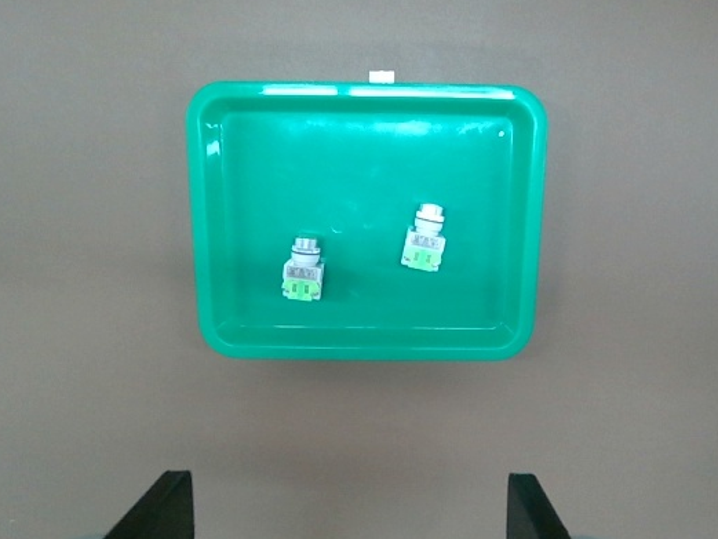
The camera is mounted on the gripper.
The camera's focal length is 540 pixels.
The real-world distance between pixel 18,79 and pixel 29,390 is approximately 0.319 m.
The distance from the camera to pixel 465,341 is 0.537 m.
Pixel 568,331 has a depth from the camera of 0.551 m.
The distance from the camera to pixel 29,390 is 0.587 m.
